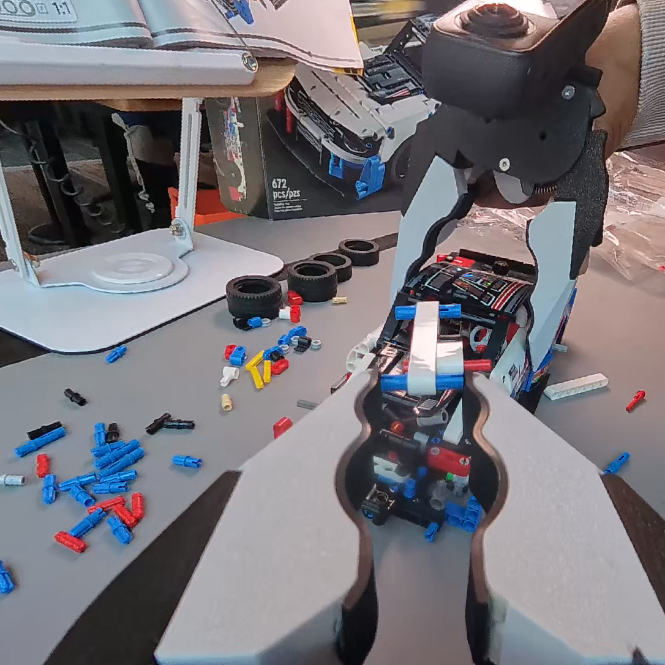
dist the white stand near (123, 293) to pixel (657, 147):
119cm
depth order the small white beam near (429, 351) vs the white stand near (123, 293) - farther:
the white stand
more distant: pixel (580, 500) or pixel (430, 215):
pixel (430, 215)
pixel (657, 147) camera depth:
111cm
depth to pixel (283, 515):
8cm
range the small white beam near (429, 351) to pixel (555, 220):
16cm
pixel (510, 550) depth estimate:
7cm
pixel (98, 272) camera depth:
47cm
